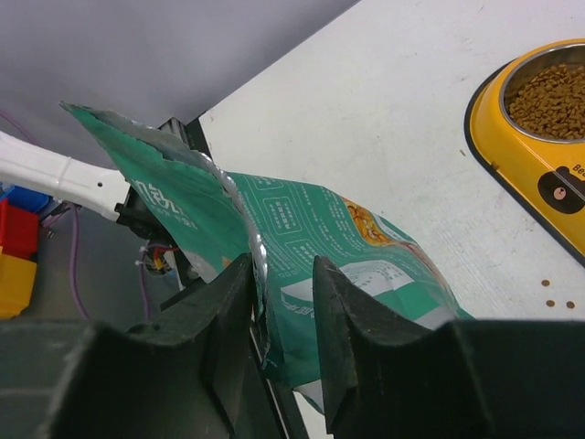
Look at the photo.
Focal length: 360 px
Euclidean distance to the teal bag at x=220, y=215 from fingertips	4 centimetres.
measured depth of the yellow double-bowl feeder at x=541, y=169	39 centimetres.
required lateral move for the yellow double-bowl feeder at x=541, y=169	Right.
